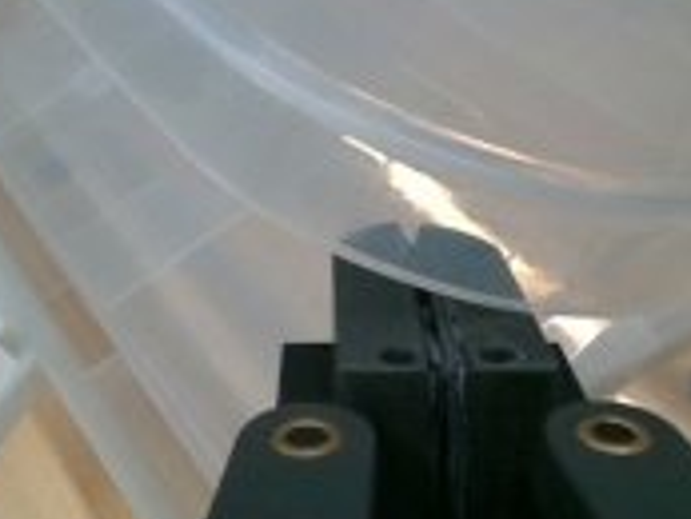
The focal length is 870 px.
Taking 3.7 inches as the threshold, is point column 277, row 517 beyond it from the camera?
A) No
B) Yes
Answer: A
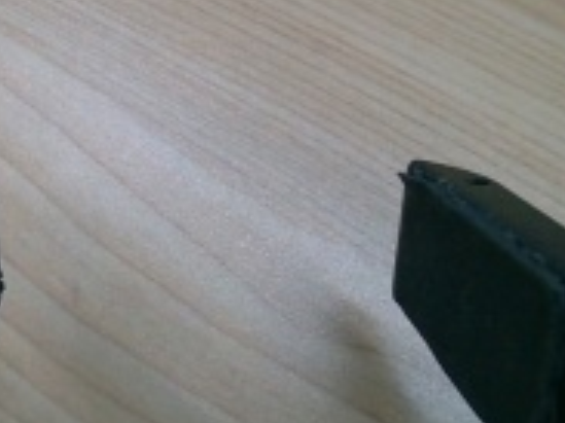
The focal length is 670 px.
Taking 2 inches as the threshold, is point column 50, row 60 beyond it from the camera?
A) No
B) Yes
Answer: B
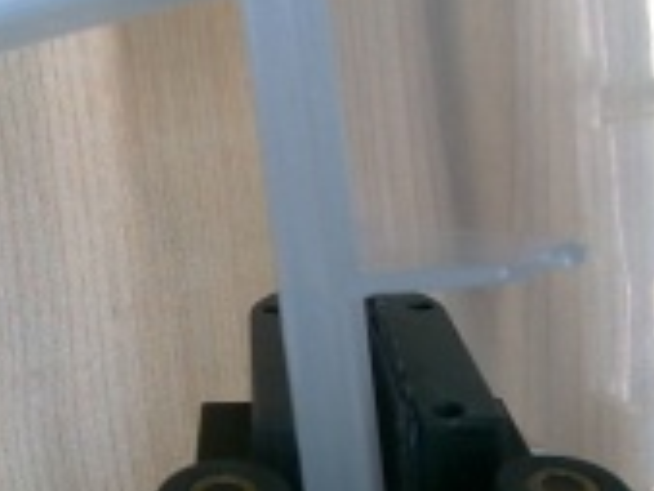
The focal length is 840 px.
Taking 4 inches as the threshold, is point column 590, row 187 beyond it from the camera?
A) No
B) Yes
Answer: B
